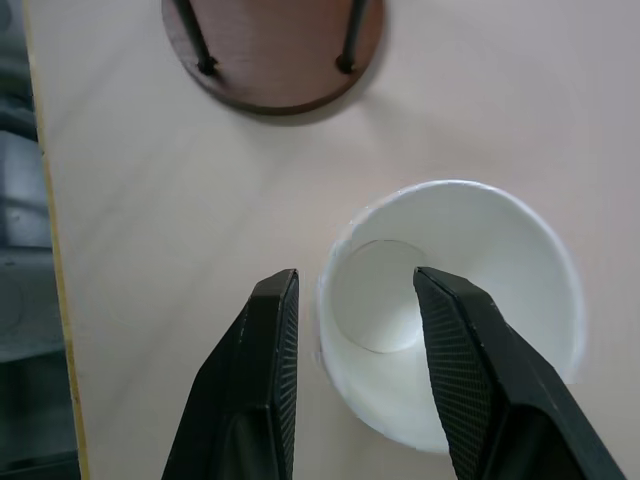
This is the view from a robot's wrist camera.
Input: From the camera, how far is pixel [67, 136]? Tell me briefly.
Output: Its depth is about 18.6cm.
Input: Find the depth of pixel [282, 162]. Tell me briefly.
Output: Around 19.1cm.
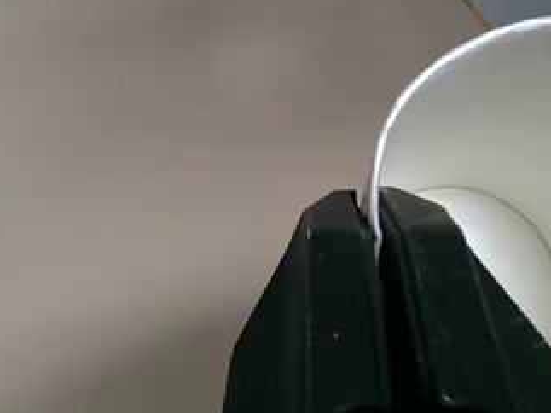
Input: From the camera, how far is pixel [526, 174]? Tell me briefly.
Output: Its depth is about 13.4cm.
Input: Find the depth of pixel [543, 279]. Tell me briefly.
Output: Around 14.7cm.
